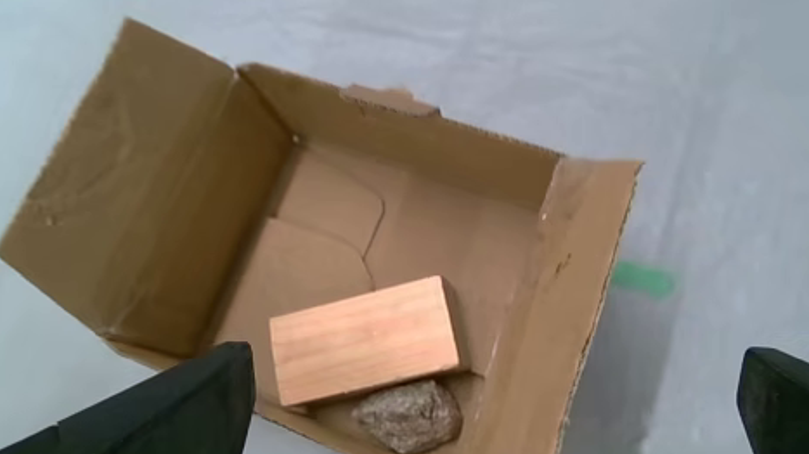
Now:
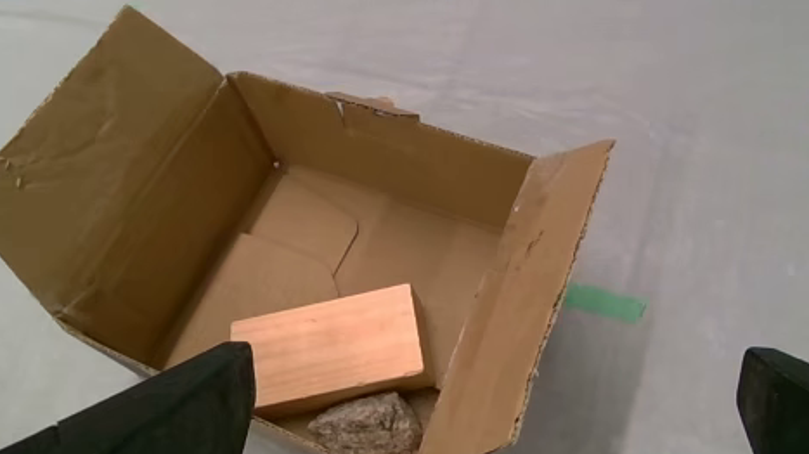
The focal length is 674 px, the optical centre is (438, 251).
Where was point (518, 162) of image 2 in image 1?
[545, 159]
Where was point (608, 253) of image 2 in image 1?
[638, 223]
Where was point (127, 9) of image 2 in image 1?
[128, 22]
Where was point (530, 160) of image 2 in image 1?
[557, 158]
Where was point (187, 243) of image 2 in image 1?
[218, 238]
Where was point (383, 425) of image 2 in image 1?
[423, 415]
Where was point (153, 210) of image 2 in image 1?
[181, 218]
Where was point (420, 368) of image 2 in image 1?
[455, 362]
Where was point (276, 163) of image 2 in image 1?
[295, 138]
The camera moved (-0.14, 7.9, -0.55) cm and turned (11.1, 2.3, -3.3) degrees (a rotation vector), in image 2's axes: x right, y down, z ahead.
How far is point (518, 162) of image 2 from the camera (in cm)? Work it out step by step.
In image 1: (545, 159)
Lens distortion: small
With the camera's turn undone = (545, 159) rotated by (-11.1, -2.3, 3.3) degrees = (518, 296)
Parallax in y = 296 - 162 = 134 px
Pixels from centre = 296 - 251 = 45 px
Depth = (focal length * move down - pixels from centre * move ahead) / parallax = (674 * 7.9 - 45 * (-0.55)) / 134 = (5324.6 - (-24.75)) / 134 = 5349.35 / 134 = 39.9 cm
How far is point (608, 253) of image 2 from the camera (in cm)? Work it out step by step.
In image 1: (638, 223)
Lens distortion: small
With the camera's turn undone = (638, 223) rotated by (-11.1, -2.3, 3.3) degrees = (609, 365)
Parallax in y = 365 - 253 = 112 px
Pixels from centre = 365 - 251 = 114 px
Depth = (focal length * move down - pixels from centre * move ahead) / parallax = (674 * 7.9 - 114 * (-0.55)) / 112 = (5324.6 - (-62.7)) / 112 = 5387.3 / 112 = 48.1 cm
